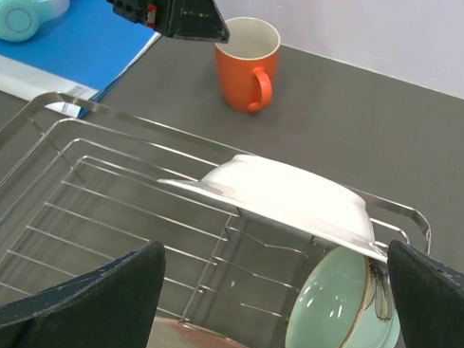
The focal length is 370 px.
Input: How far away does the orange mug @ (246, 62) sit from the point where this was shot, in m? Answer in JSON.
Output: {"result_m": 0.436}
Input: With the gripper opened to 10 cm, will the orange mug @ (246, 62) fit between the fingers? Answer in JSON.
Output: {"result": true}
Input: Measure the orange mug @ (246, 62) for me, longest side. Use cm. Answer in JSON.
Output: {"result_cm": 11.8}
